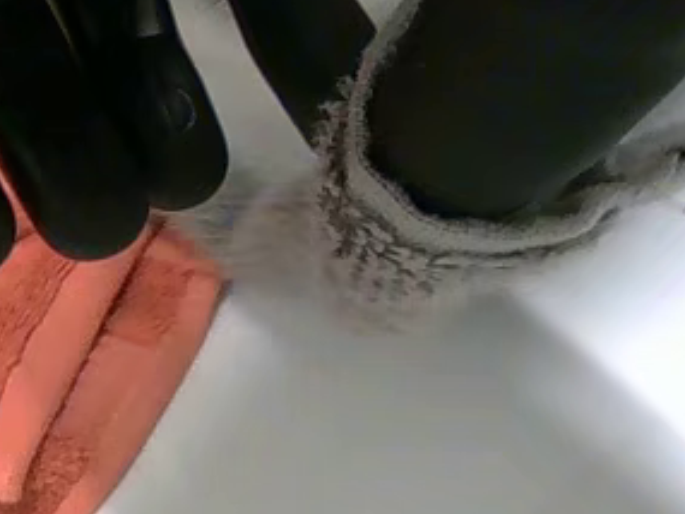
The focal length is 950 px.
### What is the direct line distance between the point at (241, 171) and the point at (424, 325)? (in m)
I get 0.081 meters.

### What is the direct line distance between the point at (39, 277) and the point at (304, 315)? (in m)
I get 0.079 meters.

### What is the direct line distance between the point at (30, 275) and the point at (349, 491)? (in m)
I get 0.115 meters.

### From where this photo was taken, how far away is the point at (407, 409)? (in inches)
The depth is 8.2 inches.

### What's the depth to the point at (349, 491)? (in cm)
20.1 centimeters.

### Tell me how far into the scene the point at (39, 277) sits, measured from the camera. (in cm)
Looks like 25.7 centimeters.

